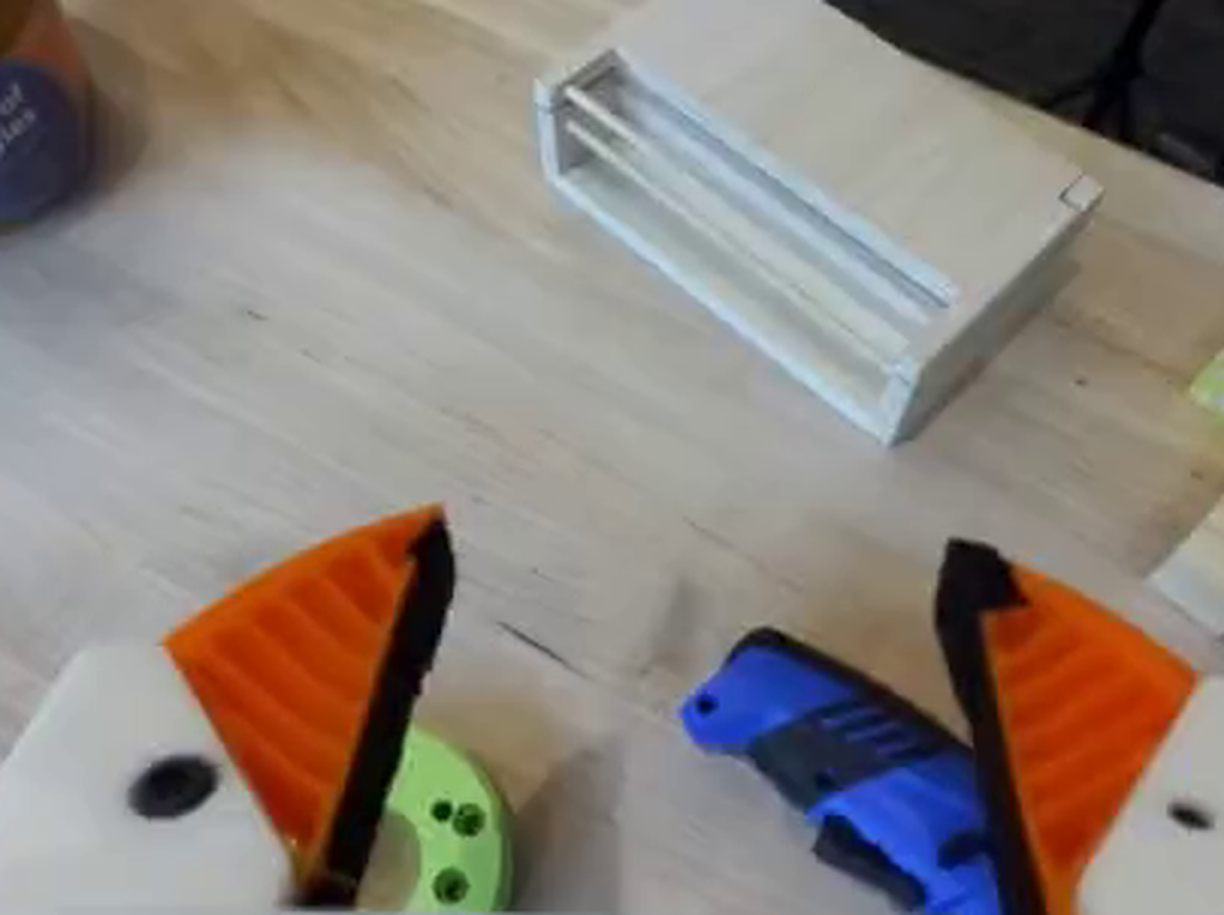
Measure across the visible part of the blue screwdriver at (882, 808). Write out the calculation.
Physical span ≈ 5.2 cm
Edges: (837, 869), (942, 729)
Span in pixels = √((942 - 837)² + (869 - 729)²) = 175 px
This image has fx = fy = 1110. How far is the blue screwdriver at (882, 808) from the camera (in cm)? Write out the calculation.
Distance from the camera = focal length × physical span / span in pixels = 1110 × 5.2 / 175 = 33.0 cm
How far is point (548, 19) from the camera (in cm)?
50.3
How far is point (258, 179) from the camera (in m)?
0.458
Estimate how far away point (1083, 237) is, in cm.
45.3
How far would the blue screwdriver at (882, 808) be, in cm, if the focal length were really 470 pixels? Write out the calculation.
Distance from the camera = focal length × physical span / span in pixels = 470 × 5.2 / 175 = 14.0 cm
